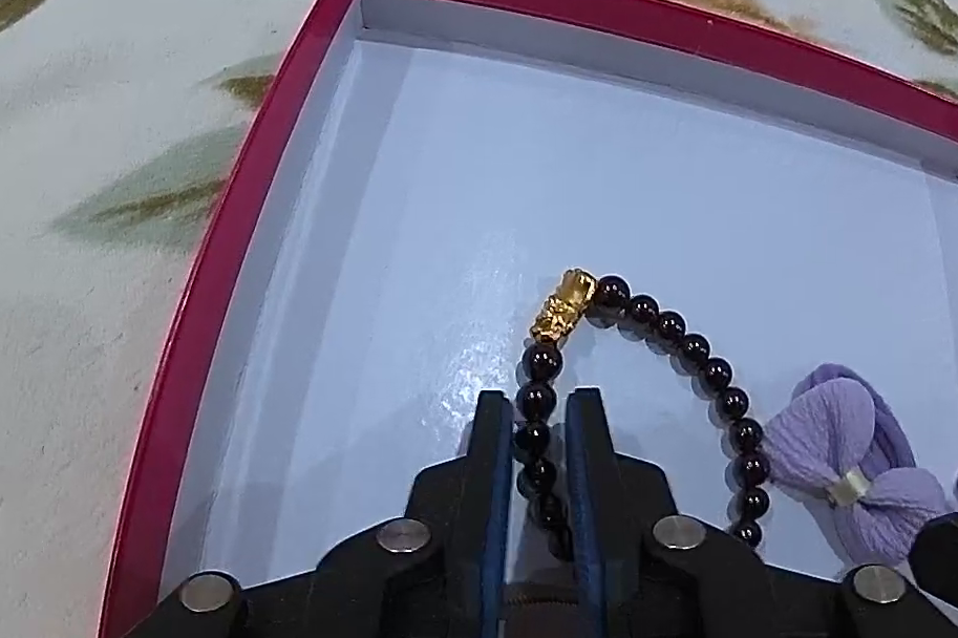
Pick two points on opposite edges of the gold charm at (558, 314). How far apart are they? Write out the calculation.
Real span ≈ 1.8 cm
Edge pixels: (541, 340), (588, 272)
Span in pixels = √((588 − 541)² + (340 − 272)²) = 83 px
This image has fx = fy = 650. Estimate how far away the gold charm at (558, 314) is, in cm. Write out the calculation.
Distance = focal length × real span ÷ span in pixels = 650 × 1.8 ÷ 83 = 14.1 cm
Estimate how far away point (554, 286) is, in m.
0.147
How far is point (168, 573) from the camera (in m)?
0.095
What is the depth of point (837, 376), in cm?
14.4
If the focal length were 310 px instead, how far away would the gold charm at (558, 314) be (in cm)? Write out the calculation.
Distance = focal length × real span ÷ span in pixels = 310 × 1.8 ÷ 83 = 6.7 cm
